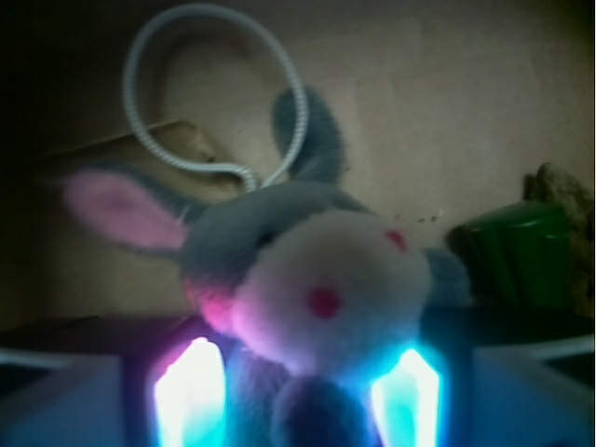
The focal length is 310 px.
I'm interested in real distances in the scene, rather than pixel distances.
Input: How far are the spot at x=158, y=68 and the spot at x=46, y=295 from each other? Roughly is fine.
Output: 61 millimetres
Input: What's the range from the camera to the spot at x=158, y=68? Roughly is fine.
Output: 70 millimetres
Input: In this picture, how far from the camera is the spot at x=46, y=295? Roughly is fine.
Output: 71 millimetres
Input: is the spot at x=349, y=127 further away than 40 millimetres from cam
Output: yes
